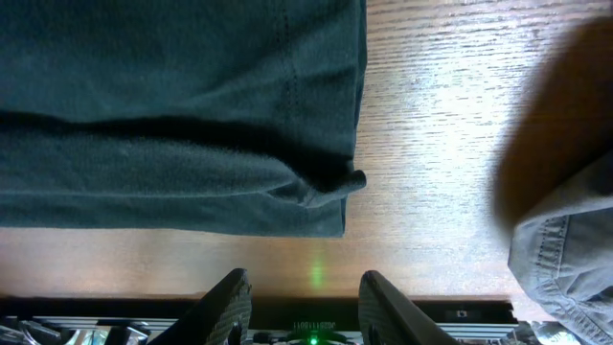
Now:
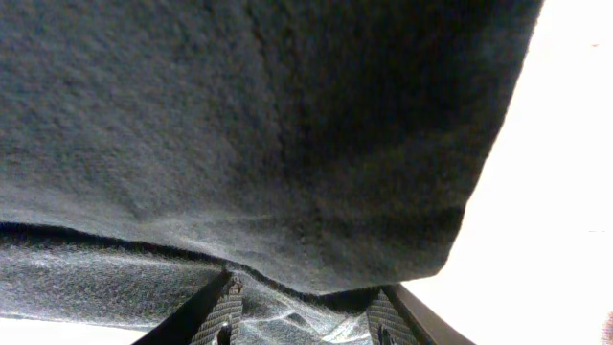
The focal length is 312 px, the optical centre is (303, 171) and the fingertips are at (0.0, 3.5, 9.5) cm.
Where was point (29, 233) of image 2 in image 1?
[118, 128]
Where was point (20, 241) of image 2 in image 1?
[114, 133]
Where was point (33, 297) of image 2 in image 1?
[120, 176]
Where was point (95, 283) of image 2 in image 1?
[156, 167]
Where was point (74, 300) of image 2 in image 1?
[144, 179]
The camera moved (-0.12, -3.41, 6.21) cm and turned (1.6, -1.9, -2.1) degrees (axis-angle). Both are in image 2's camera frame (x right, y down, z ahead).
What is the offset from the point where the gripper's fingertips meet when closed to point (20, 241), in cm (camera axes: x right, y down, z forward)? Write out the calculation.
In image 1: (114, 133)
Lens distortion: small
Corrected for the turn = (114, 133) rotated by (-1.6, 1.9, 2.1) degrees = (130, 136)
Parallax in x = 130 - 20 = 110 px
Pixels from centre = 130 - 303 = -173 px
Depth = (focal length · move right - pixels from centre · move ahead) / parallax = (312 · (-0.12) - (-173) · 6.21) / 110 = (-37.44 - (-1074.33)) / 110 = 1036.89 / 110 = 9.4 cm
Right of the camera = (x - centre x) · depth / focal length = (20 - 303) · 9.4 / 312 = -8.5 cm
Down from the camera = (y - centre y) · depth / focal length = (241 - 171) · 9.4 / 312 = 2.1 cm
Offset = (right, down, depth) - fingertips = (-8.5, 2.1, 9.4) - (0.0, 3.5, 9.5) = (-8.5, -1.4, -0.1) cm
If I closed now, would that point be between the fingertips? no
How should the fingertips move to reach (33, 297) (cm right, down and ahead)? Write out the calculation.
In image 1: (120, 176)
Lens distortion: small
Corrected for the turn = (120, 176) rotated by (-1.6, 1.9, 2.1) degrees = (133, 178)
Parallax in y = 178 - 297 = -119 px
Pixels from centre = 178 - 171 = 7 px
Depth = (focal length · move down - pixels from centre · move ahead) / parallax = (312 · (-3.41) - 7 · 6.21) / (-119) = (-1063.92 - 43.47) / (-119) = -1107.39 / (-119) = 9.3 cm
Right of the camera = (x - centre x) · depth / focal length = (33 - 303) · 9.3 / 312 = -8.0 cm
Down from the camera = (y - centre y) · depth / focal length = (297 - 171) · 9.3 / 312 = 3.8 cm
Offset = (right, down, depth) - fingertips = (-8.0, 3.8, 9.3) - (0.0, 3.5, 9.5) = (-8.0, 0.3, -0.2) cm
If I closed now, would that point be between the fingertips? no
